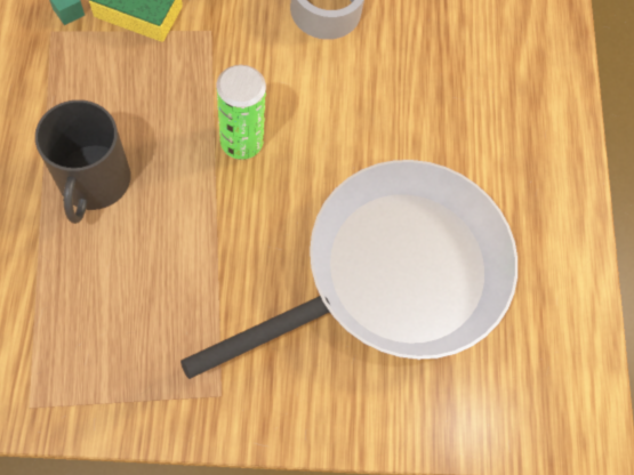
(1) Camera distance of the cube at (x=66, y=5)?
Solution: 97.3 cm.
(2) Camera distance of the pan at (x=399, y=266)?
Solution: 91.5 cm.
(3) Camera distance of the sponge at (x=136, y=1)?
Solution: 96.9 cm.
(4) Camera distance of the spot at (x=321, y=473)?
Solution: 163.3 cm.
